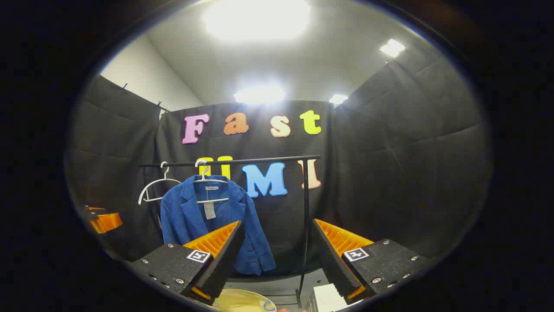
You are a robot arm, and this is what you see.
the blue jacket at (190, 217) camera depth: 379 millimetres.
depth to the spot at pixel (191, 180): 429 millimetres.
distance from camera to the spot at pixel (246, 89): 2695 millimetres.
